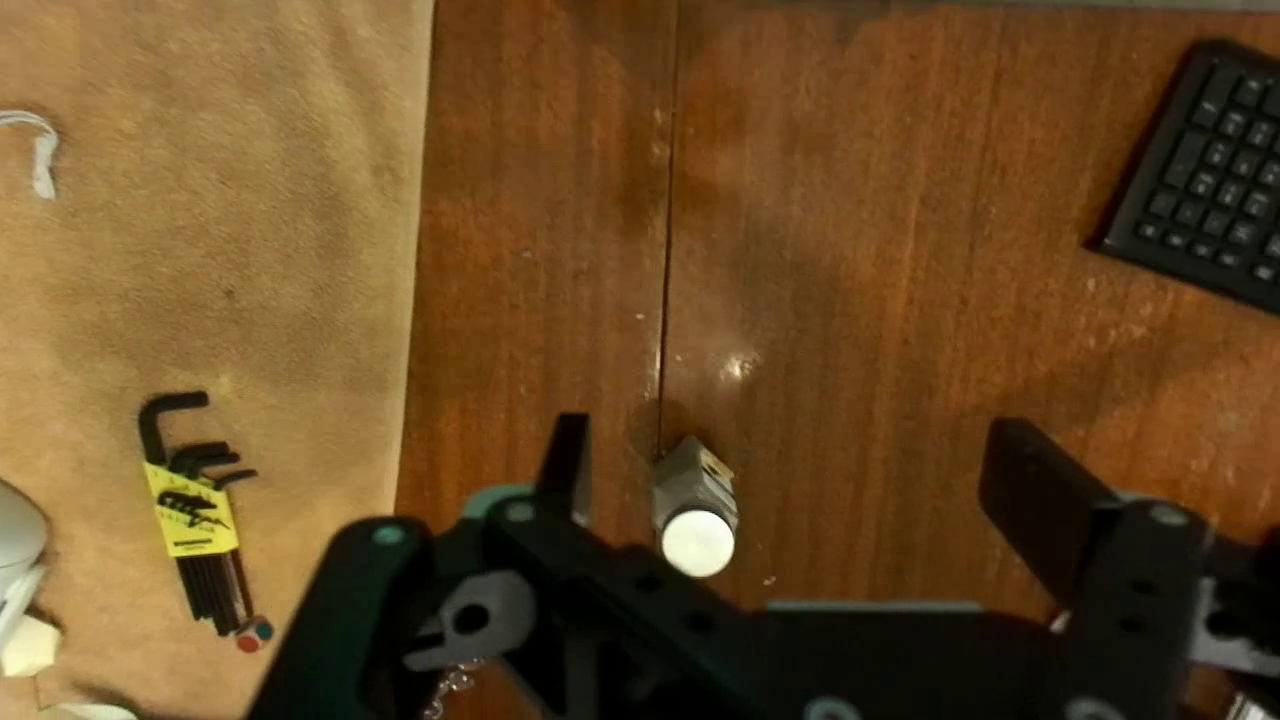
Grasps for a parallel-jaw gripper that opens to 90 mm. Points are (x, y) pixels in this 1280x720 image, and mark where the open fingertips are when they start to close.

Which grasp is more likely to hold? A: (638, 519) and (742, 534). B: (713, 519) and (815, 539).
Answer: A

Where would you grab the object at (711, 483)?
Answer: [[639, 522], [751, 508]]

